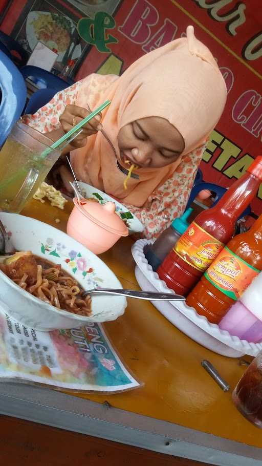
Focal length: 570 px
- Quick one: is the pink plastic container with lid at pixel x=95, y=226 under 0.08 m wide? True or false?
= False.
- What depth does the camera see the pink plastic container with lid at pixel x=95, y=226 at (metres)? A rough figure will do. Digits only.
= 0.89
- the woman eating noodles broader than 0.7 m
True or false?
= False.
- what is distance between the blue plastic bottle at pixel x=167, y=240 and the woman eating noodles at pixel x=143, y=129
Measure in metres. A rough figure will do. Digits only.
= 0.30
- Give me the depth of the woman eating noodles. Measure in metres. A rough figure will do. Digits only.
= 1.16
